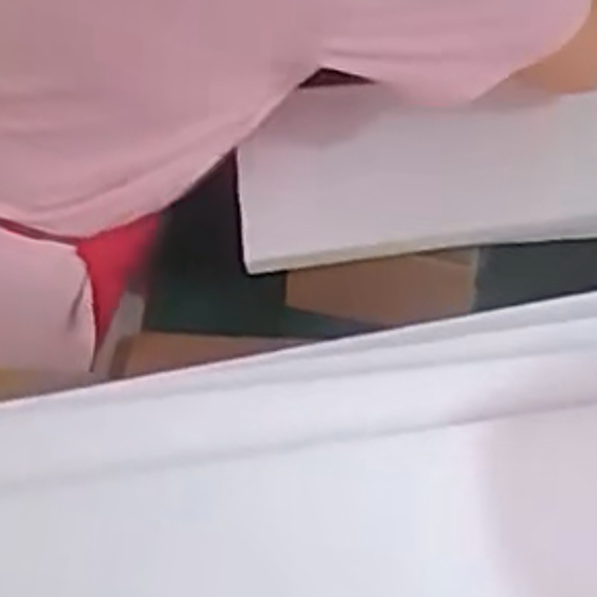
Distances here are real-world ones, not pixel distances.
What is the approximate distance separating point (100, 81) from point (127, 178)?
0.258 ft

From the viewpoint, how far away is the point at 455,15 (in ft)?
3.008

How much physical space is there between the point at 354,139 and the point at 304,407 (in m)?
0.315

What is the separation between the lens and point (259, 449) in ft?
2.662

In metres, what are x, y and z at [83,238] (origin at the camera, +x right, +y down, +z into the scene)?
(-0.161, -0.046, 0.977)

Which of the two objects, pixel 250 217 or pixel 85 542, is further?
pixel 250 217

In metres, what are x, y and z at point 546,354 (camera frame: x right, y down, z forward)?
(0.176, 0.040, 0.884)

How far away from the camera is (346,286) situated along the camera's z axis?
1.105 m

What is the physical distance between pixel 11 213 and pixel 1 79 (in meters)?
0.105

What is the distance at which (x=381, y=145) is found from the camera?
106.7 centimetres

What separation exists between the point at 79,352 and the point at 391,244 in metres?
0.267

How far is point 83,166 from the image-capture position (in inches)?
36.63

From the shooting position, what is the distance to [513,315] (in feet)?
3.105

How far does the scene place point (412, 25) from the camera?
2.974 feet

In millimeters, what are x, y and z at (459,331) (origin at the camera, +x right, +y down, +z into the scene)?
(118, 24, 917)

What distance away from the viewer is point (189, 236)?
1.142 meters

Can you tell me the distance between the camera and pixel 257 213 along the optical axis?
3.445ft

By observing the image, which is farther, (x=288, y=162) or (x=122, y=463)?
(x=288, y=162)

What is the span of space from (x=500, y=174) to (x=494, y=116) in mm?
56

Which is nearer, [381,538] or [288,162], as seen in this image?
[381,538]

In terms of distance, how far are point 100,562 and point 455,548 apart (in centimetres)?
21.9
